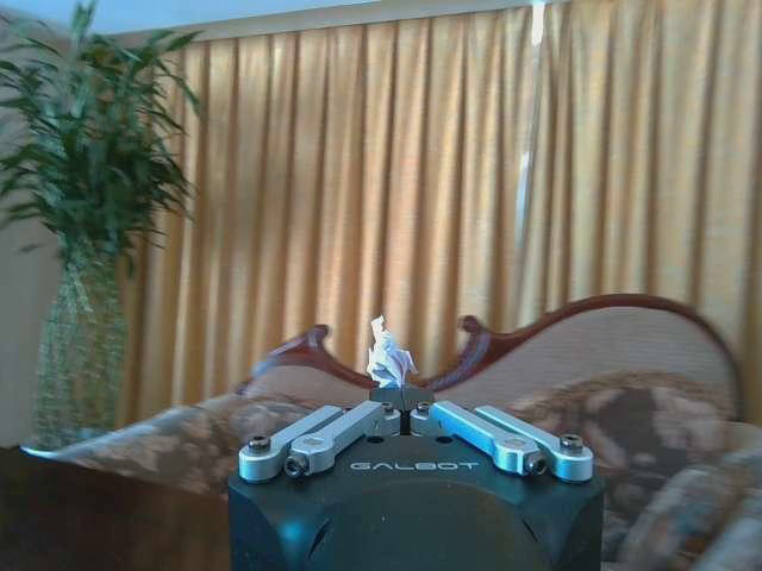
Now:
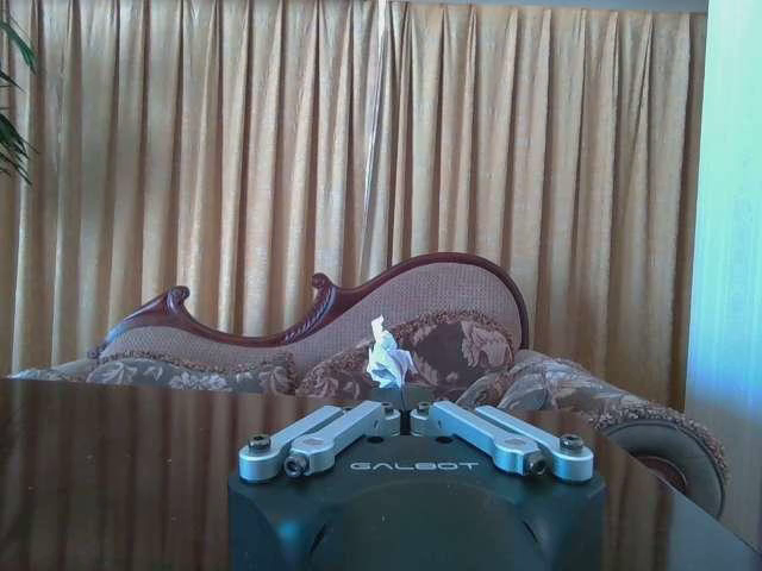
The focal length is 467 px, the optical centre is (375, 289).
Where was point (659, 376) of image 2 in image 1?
out of view
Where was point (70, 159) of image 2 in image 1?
[226, 196]
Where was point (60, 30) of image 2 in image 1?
[222, 78]
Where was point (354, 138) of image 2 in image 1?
[505, 160]
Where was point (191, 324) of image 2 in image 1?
[332, 365]
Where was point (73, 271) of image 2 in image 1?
[225, 301]
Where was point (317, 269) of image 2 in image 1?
[464, 309]
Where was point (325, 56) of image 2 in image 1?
[473, 73]
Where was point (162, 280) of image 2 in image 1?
[304, 312]
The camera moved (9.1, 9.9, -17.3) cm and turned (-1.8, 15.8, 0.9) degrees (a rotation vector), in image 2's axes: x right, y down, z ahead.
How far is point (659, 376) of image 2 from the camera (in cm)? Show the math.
Same point in image 1: out of view, so can't triangulate
Estimated depth ≈ 231.9 cm
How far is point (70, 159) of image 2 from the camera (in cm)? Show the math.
Same point in image 1: (226, 196)
Lens distortion: small
Without the rotation = (226, 196) rotated by (1.8, -15.8, -0.9) degrees = (62, 170)
Shift in y = 170 - 159 = 11 px
Pixels from centre = 170 - 289 = -119 px
Depth = (focal length × move down - pixels from centre × move ahead) / shift = (467 × 9.9 - (-119) × (-17.3)) / 11 = (4623.3 - 2058.7) / 11 = 2564.6 / 11 = 233.1 cm
